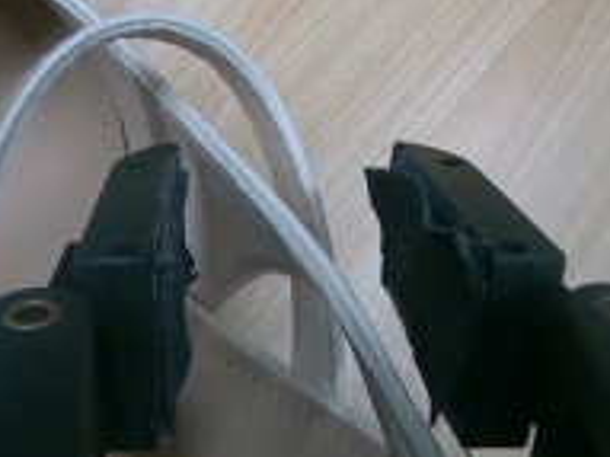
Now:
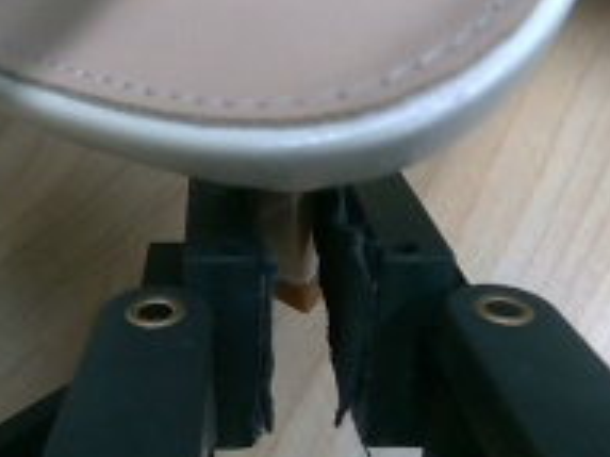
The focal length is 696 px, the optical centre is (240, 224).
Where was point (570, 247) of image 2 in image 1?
out of view
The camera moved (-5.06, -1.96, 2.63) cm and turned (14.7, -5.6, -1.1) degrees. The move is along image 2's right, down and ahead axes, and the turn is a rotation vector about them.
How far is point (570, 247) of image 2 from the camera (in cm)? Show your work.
Match in image 1: out of view, so can't triangulate
Estimated depth ≈ 15.0 cm
